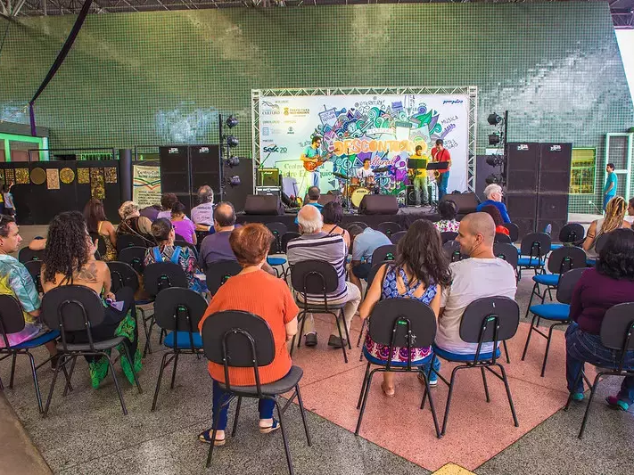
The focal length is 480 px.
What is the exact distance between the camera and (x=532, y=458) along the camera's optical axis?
2.46 m

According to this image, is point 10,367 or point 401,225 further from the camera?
point 401,225

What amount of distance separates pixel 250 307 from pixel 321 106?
11.5m

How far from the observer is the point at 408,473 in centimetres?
235

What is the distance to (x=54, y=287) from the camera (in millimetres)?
2946

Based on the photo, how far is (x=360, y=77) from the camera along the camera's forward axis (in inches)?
551

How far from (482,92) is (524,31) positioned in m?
2.07

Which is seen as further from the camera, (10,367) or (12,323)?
(10,367)

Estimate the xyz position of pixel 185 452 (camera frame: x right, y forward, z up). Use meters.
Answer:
(-0.70, 2.58, -1.15)

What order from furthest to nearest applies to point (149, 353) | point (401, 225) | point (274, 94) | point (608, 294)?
point (274, 94)
point (401, 225)
point (149, 353)
point (608, 294)

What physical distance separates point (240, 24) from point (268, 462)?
549 inches

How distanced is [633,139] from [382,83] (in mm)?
7369

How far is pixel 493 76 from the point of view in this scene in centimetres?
1375

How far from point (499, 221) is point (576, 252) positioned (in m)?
1.41

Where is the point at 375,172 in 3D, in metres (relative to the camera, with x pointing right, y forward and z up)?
(1.56, 12.69, 1.72)

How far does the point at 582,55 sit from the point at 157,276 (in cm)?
1430

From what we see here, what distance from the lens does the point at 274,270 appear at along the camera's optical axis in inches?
208

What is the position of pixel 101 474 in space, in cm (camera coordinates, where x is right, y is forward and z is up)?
(-108, 241, -118)

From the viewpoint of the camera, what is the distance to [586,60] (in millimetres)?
13606

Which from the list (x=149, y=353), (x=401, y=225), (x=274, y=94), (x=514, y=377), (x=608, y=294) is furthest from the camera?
(x=274, y=94)

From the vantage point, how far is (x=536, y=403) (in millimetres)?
3058

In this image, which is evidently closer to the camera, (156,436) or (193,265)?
(156,436)

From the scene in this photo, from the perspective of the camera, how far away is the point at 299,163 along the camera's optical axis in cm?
1318
